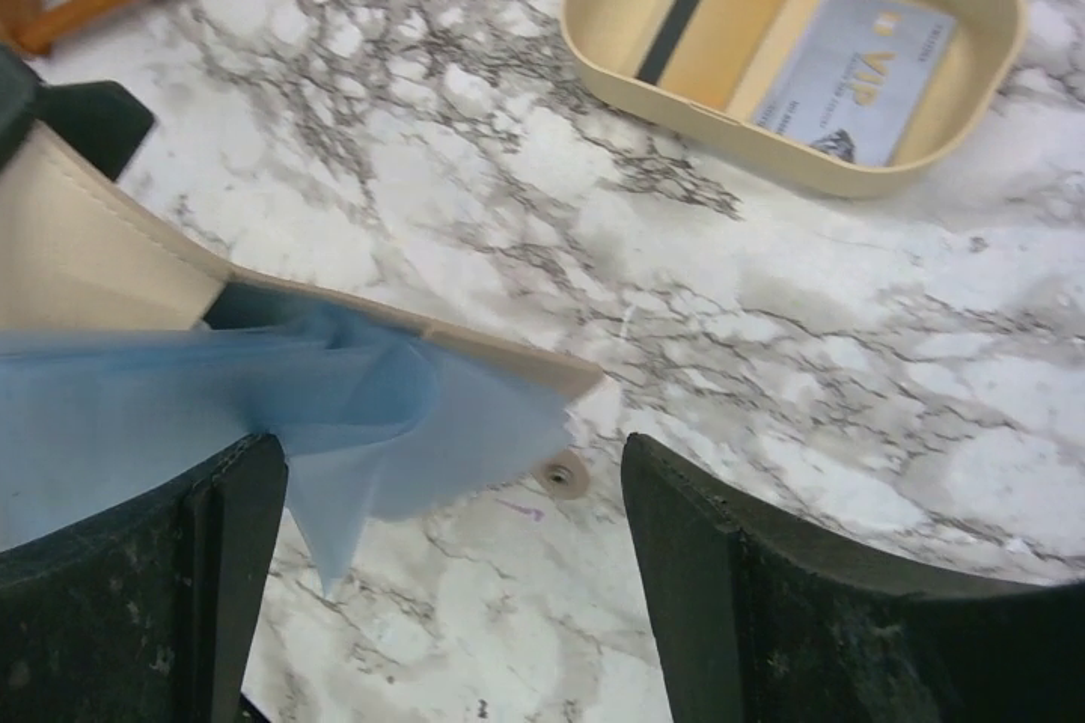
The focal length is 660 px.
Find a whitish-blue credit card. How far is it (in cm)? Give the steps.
Pixel: (840, 101)
Edge pixels: (801, 44), (917, 102)
Span in pixels = sqrt((917 - 801)**2 + (102 - 44)**2) = 130 px
Physical span ~ 5.9 cm
Distance = focal length * physical span / span in pixels = 660 * 5.9 / 130 = 30.0 cm
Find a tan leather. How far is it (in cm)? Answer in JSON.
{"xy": [59, 259], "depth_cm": 11.6}
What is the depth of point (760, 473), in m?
0.312
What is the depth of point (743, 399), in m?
0.317
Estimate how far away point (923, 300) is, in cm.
29.8
